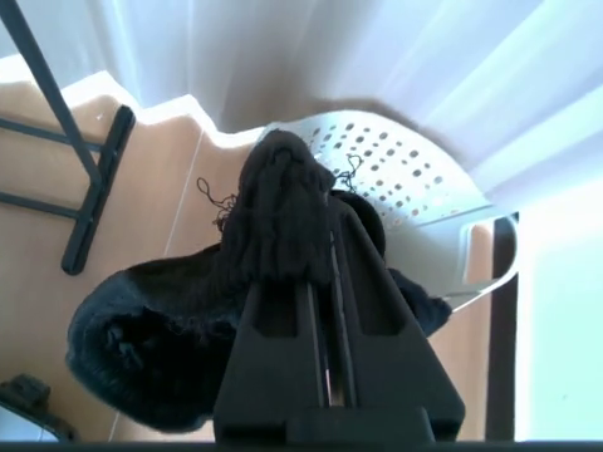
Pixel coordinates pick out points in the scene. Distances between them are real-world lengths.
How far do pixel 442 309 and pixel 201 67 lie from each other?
660 millimetres

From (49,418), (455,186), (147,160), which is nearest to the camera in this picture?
(49,418)

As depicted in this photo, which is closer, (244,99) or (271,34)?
(271,34)

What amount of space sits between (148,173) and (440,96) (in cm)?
64.5

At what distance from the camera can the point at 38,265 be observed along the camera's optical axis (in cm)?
82.0

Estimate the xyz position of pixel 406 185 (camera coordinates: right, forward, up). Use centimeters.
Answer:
(22.0, 86.1, 8.5)

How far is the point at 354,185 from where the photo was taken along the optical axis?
0.958 m

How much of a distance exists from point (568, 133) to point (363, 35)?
0.437m

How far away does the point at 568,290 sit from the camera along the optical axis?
0.889 m

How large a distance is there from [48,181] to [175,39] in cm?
42.1

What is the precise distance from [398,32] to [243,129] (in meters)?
0.475

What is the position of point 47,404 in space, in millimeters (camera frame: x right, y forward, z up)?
(-491, 755, -347)

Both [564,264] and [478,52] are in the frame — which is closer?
[478,52]

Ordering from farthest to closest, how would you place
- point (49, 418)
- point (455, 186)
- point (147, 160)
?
point (147, 160) → point (455, 186) → point (49, 418)

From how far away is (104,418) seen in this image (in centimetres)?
77.7

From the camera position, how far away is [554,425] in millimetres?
835

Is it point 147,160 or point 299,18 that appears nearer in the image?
point 299,18

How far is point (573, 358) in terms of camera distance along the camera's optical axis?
0.835 metres

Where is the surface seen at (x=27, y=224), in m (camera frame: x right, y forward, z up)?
(-0.585, 0.835, 0.004)

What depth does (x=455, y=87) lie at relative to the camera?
0.703 m

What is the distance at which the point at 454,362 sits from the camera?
101.6 cm

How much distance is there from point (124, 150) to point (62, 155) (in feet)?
0.448

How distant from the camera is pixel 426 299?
0.651 metres
